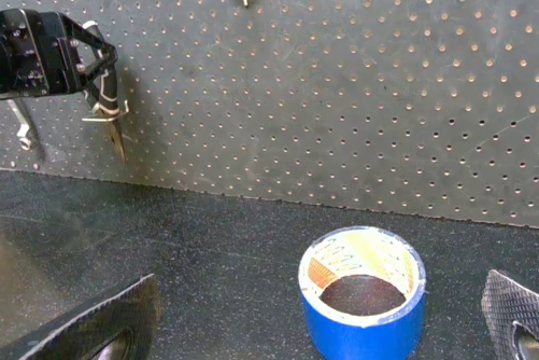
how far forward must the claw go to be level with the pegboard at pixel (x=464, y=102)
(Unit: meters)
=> About 0.234 m
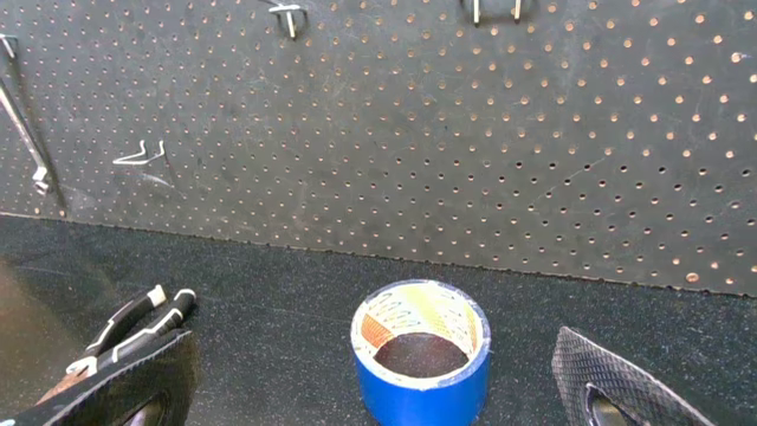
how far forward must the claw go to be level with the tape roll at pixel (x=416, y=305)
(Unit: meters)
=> About 0.152 m
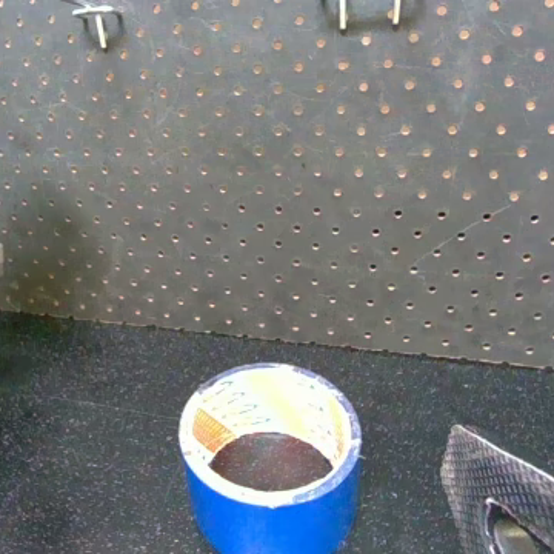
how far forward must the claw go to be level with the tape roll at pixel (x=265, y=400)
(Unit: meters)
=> About 0.152 m
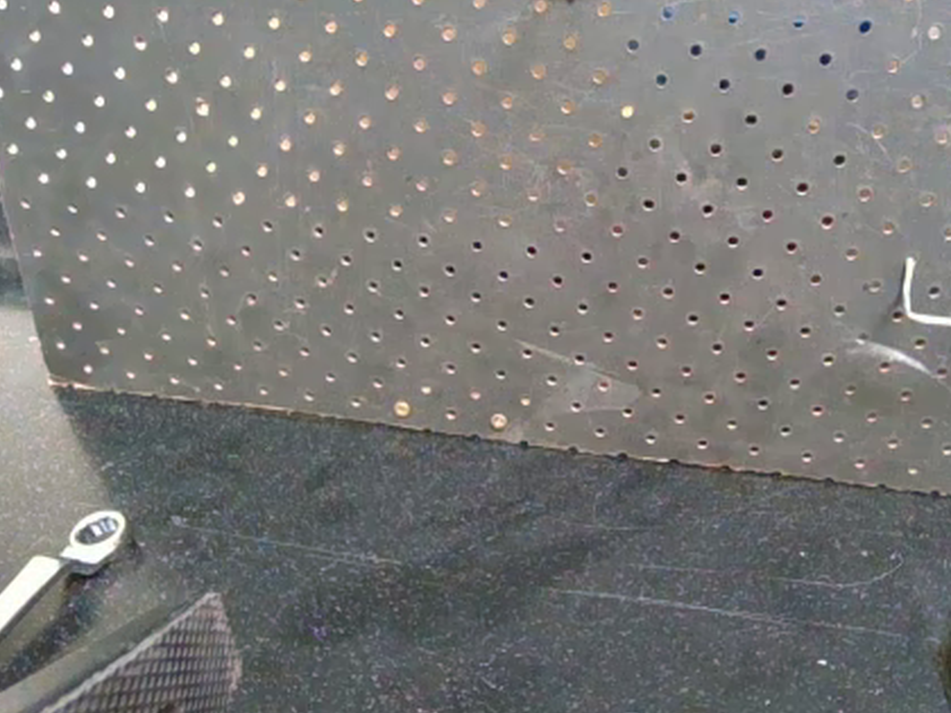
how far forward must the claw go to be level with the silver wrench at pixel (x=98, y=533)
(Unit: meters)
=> About 0.167 m
